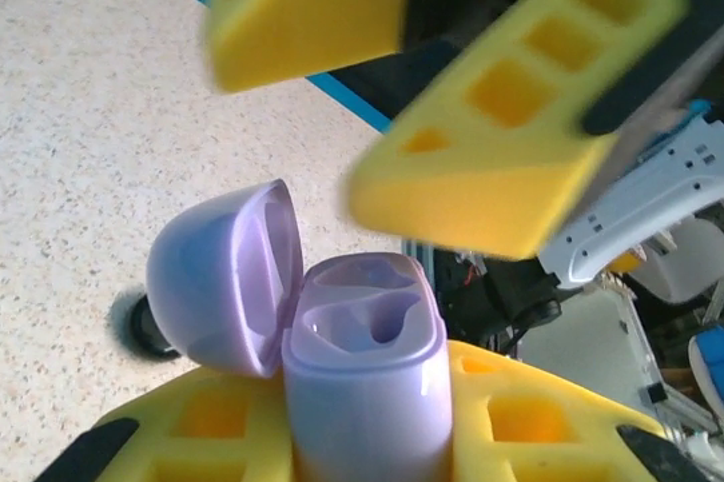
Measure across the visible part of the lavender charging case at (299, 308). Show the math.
True size ≈ 4.7 cm
Opposite edges: (204, 202), (446, 473)
Apparent size = sqrt((446 - 204)^2 + (473 - 202)^2) = 363 px
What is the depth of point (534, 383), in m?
0.069
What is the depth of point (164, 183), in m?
0.441
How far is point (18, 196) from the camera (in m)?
0.351
